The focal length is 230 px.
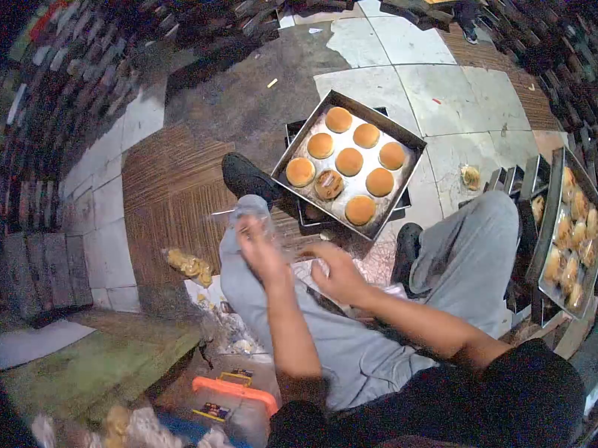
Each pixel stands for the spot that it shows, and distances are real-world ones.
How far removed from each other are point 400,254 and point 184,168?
3.330ft

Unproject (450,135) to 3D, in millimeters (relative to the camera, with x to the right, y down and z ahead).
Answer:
(649, -392, 787)

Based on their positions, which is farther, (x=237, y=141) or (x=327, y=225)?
(x=237, y=141)

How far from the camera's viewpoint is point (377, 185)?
773 mm

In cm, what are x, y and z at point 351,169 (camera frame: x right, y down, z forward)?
(18.5, -19.4, 79.3)

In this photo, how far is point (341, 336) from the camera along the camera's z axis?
429 millimetres

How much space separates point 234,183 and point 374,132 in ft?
1.93

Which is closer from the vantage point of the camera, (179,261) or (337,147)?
(337,147)

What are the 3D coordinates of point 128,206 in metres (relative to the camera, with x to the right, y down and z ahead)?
(-0.955, -0.097, 1.022)

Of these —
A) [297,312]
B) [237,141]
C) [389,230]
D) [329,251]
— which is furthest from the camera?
[237,141]

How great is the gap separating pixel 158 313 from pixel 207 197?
2.167 feet

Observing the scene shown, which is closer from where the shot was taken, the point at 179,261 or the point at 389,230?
the point at 389,230

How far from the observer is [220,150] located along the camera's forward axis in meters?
0.95

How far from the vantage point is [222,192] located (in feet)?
3.06

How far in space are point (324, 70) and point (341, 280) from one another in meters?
0.92

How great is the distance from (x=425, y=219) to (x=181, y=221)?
105.0 cm

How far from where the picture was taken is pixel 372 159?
0.78 metres

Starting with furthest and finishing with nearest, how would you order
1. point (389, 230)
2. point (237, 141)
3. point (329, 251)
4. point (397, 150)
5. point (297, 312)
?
point (237, 141) > point (389, 230) > point (397, 150) > point (329, 251) > point (297, 312)

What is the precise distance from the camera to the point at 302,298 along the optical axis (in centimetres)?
48.7

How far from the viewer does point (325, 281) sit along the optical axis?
0.40 meters

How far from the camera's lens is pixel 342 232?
2.775 ft

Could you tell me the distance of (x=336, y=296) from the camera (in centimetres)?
38.7

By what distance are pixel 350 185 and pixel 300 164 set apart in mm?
192
